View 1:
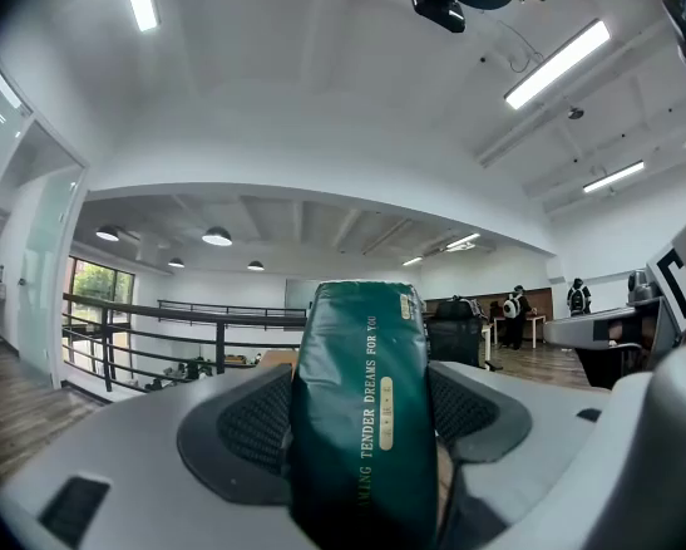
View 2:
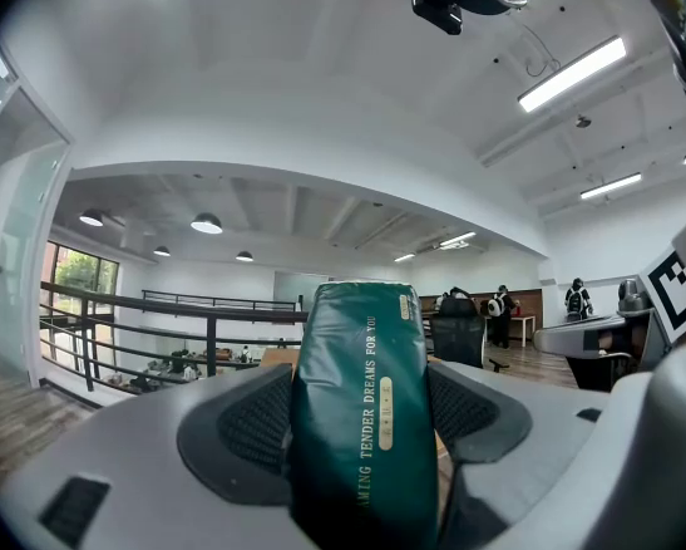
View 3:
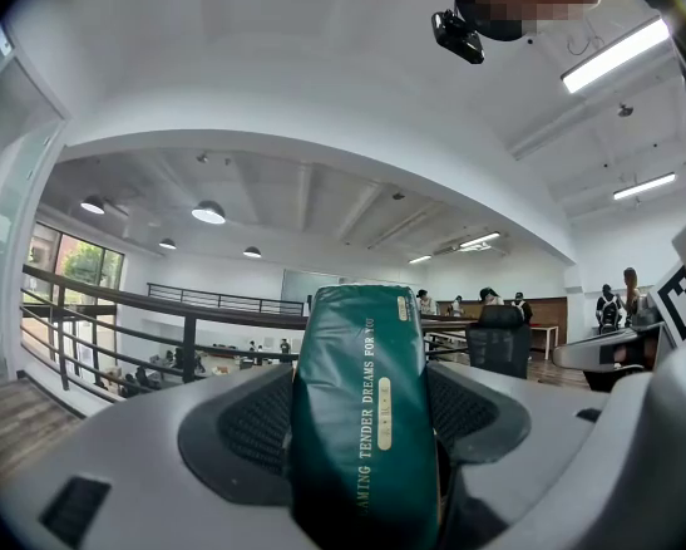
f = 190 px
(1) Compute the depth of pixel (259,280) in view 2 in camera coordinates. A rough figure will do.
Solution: About 6.3 m from the camera.
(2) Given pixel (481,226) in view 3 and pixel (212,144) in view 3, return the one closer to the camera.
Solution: Pixel (212,144) in view 3 sits closer.
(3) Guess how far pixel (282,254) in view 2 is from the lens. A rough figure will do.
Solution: I'd estimate 6.5 m.
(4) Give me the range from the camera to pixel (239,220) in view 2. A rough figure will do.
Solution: 5.5 m, roughly.
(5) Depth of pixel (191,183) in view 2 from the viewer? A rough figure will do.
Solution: Roughly 3.6 m.
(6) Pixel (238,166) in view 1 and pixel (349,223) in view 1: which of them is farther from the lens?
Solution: The more distant is pixel (349,223) in view 1.
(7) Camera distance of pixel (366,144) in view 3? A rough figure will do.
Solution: It's 1.3 m away.
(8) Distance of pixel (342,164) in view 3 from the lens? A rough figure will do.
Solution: I'd say 1.3 m.
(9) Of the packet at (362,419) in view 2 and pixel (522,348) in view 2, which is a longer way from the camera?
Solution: Pixel (522,348) in view 2 is the more distant one.
